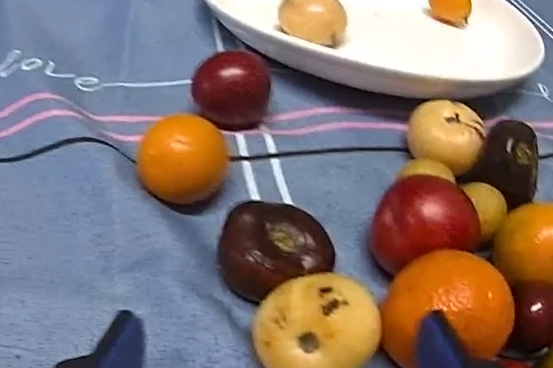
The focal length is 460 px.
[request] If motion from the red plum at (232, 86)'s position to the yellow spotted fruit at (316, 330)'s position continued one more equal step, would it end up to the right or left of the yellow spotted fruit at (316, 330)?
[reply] Right
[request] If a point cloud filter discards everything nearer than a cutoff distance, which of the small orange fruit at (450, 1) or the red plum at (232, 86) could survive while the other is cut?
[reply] The small orange fruit
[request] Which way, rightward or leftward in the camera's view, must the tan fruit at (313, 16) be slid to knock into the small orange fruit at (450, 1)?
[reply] Rightward
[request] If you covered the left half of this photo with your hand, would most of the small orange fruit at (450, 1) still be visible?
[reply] Yes
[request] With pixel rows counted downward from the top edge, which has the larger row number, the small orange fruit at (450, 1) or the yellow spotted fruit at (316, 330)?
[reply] The yellow spotted fruit
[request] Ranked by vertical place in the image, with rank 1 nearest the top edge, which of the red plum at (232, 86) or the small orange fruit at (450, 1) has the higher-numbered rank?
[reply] The red plum
